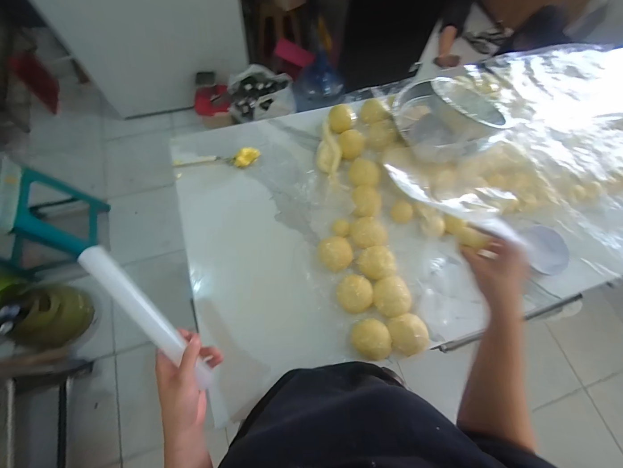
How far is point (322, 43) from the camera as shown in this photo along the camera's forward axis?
1448mm

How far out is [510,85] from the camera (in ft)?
2.168

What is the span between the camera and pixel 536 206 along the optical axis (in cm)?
56.0

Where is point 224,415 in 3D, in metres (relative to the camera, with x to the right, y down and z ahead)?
(-0.143, 0.299, 0.433)

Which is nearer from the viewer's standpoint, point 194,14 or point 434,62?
point 194,14

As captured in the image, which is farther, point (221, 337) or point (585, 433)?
point (585, 433)

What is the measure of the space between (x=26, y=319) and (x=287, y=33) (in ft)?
5.970

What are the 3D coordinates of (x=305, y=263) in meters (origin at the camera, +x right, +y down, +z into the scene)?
(-0.012, 0.057, 0.504)

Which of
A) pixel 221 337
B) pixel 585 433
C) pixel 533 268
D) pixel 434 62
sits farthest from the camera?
pixel 434 62

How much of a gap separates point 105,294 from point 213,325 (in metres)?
0.971

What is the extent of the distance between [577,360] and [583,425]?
273 mm

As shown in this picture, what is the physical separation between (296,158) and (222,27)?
1.121 m

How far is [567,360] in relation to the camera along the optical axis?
4.081 ft

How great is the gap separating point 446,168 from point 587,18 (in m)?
1.849

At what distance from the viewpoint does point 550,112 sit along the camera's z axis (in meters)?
0.631

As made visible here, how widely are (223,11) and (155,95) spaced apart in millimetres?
540

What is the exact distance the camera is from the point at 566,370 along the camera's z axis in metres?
1.236

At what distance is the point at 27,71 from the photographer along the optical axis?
1281 millimetres

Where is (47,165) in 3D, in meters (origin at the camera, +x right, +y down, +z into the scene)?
(-1.368, -0.353, 1.359)

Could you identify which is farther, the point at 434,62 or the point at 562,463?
the point at 434,62

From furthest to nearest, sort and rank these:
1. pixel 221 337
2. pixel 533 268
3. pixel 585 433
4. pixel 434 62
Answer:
pixel 434 62, pixel 585 433, pixel 533 268, pixel 221 337

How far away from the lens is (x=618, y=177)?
0.589 meters

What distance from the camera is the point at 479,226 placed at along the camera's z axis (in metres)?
0.383
